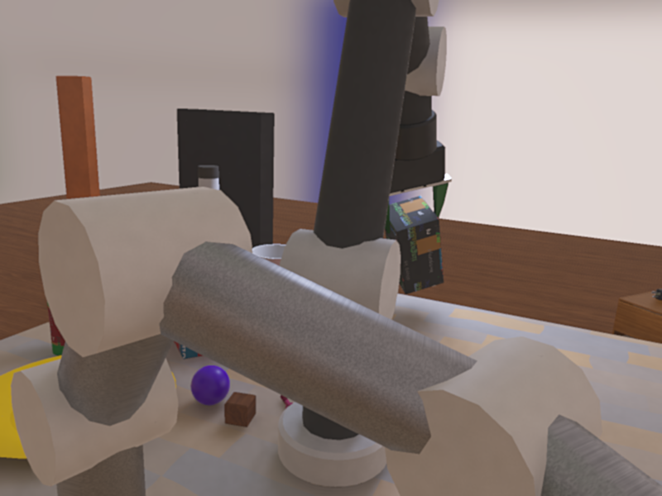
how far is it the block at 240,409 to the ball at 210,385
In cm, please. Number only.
4.6
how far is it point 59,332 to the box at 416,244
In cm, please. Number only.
49.8
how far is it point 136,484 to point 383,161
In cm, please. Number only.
30.3
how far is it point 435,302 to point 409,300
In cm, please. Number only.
4.6
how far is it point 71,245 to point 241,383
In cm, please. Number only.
44.6
